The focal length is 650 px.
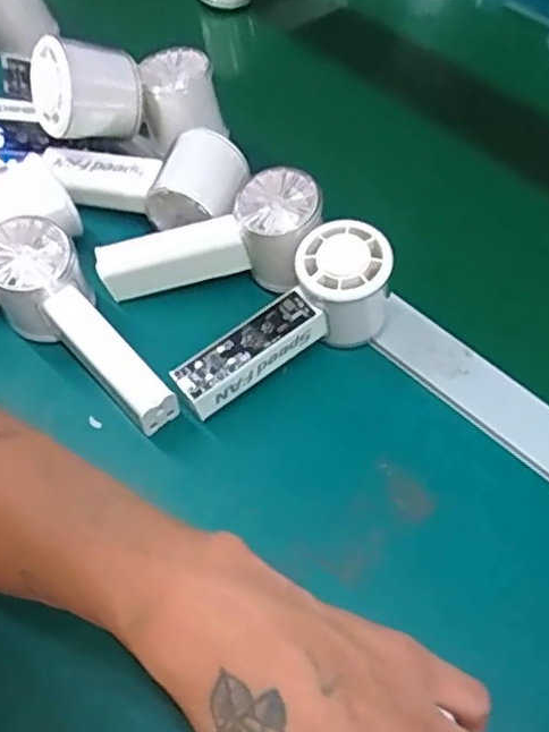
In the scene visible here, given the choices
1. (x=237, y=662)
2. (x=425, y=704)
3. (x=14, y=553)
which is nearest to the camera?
(x=237, y=662)

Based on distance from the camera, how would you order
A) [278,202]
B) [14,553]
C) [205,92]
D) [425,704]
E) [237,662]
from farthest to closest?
[205,92] > [278,202] > [14,553] > [425,704] > [237,662]

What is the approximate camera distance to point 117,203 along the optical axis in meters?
0.477

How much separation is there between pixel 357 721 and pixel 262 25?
65.1cm

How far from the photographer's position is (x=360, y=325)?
414 millimetres

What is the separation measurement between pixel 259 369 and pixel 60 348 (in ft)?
0.452

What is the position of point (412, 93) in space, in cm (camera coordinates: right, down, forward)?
(12.5, -23.6, 62.3)

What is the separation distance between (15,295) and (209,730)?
11.52 inches

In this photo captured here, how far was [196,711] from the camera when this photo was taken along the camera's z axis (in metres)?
0.195

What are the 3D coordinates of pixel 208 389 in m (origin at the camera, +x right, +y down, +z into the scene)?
(-0.038, 0.016, 0.383)

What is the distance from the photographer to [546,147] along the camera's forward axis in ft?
1.960

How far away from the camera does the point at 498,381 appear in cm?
41.1

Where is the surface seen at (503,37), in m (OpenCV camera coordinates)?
(0.258, -0.358, 0.787)

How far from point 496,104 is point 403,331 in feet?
0.969

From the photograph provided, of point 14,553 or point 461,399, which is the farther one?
point 461,399

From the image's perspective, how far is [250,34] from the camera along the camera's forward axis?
0.679m

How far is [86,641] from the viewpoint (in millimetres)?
327

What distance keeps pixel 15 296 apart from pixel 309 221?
183 millimetres

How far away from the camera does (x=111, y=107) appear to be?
49.3 centimetres

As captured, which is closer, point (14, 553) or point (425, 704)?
point (425, 704)

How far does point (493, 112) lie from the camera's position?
2.028 feet

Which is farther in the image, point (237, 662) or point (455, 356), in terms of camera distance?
point (455, 356)

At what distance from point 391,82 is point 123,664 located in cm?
55.8
